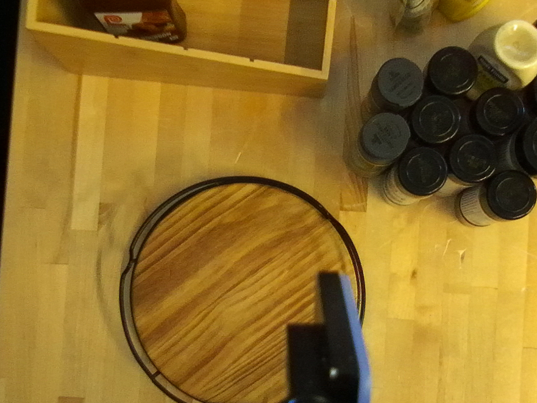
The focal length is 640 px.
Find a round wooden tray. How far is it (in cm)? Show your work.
Pixel: (233, 247)
Edges: (150, 377), (316, 201)
Apparent span = sqrt((316 - 150)**2 + (377 - 201)**2) = 242 px
True span ~ 24.5 cm
Distance = focal length * true span / apparent span = 640 * 24.5 / 242 = 64.8 cm
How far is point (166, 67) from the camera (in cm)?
62.9
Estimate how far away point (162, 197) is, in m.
0.676
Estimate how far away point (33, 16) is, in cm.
56.1
